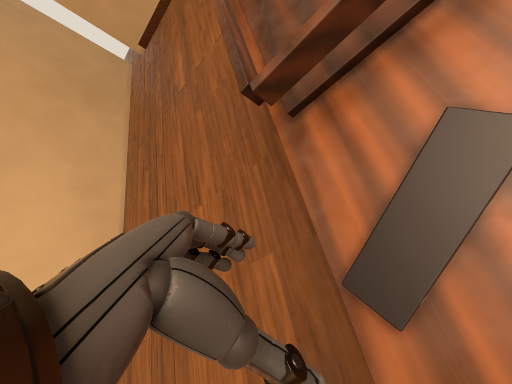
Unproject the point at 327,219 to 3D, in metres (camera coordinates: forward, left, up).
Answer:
(0.243, -0.080, -0.031)

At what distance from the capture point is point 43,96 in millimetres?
2092

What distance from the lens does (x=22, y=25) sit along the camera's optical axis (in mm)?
2293

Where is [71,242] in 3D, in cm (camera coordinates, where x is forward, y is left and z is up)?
(170.3, 144.9, -39.7)

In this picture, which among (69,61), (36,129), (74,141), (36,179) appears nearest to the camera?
(36,179)

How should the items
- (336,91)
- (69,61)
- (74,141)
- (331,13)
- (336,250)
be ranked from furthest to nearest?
(69,61) → (74,141) → (336,91) → (336,250) → (331,13)

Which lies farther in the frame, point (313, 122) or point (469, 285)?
point (313, 122)

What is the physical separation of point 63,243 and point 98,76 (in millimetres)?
2146

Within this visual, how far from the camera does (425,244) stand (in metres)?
0.170

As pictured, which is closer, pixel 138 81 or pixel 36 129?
pixel 36 129

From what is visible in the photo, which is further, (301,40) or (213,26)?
(213,26)

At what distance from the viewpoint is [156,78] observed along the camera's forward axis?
2289 mm

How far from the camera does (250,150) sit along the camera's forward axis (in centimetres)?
104.0

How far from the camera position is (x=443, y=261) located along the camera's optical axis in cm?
16.1

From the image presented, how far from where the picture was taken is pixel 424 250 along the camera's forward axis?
0.170 m

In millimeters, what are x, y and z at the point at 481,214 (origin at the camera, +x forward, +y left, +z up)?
(154, -160, -16)

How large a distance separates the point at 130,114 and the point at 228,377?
2916mm

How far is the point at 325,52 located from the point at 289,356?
25.1 centimetres

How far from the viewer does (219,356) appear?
0.076m

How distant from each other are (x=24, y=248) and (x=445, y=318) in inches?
87.39

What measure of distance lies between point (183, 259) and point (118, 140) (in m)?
2.883

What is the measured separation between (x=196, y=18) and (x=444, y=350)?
2433mm

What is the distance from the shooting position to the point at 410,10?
0.216 m
